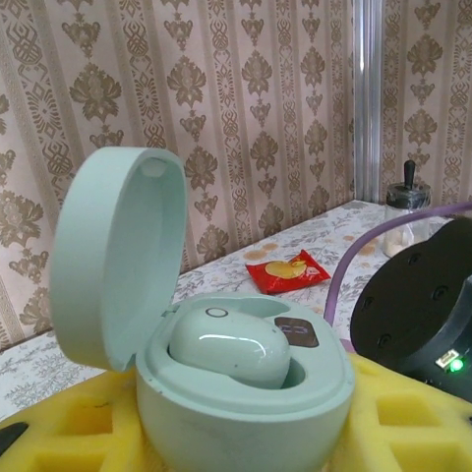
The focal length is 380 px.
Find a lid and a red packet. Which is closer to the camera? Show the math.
Lid: at (133, 272), depth ≈ 7.8 cm
Red packet: at (277, 275), depth ≈ 54.5 cm
Depths: 7.8 < 54.5
Closer: lid
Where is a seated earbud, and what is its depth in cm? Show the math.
Location: (238, 344)
Opposite edges: (175, 326), (289, 362)
Size in the image = √((289 − 175)² + (362 − 326)²) = 120 px
True size ≈ 2.1 cm
Depth = focal length × true size ÷ size in the image = 380 × 2.1 ÷ 120 = 6.7 cm
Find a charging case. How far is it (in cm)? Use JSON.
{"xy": [209, 422], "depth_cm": 5.3}
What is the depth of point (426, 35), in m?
0.708
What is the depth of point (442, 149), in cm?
75.0
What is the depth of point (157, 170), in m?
0.082
